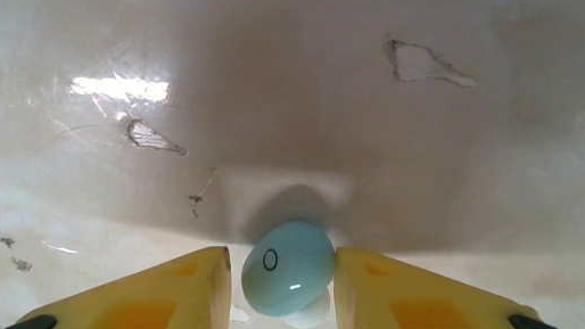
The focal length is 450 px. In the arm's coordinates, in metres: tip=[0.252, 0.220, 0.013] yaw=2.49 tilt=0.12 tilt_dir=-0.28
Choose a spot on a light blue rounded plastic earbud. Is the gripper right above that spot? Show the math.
Light blue rounded plastic earbud: at (288, 270)
Spot straight below the gripper: (283, 268)
Error right in the picture: about 0.001 m
Error up in the picture: about 0.006 m
Picture right, in the arm's axes = (cos(yaw), sin(yaw)) = (cos(2.49), sin(2.49)) = (-0.795, 0.606)
Picture up, in the arm's axes = (-sin(yaw), cos(yaw)) = (-0.606, -0.795)
Move = error right * picture right + error up * picture up = 0.001 * (-0.795, 0.606) + 0.006 * (-0.606, -0.795) = (-0.004, -0.004) m
Goal = tip + move = (0.252, 0.220) + (-0.004, -0.004) = (0.248, 0.216) m
Distance to move = sqrt((-0.004)^2 + (-0.004)^2) = 0.006 m
Lined up (within 0.02 m)? 0.006 < 0.02, so yes
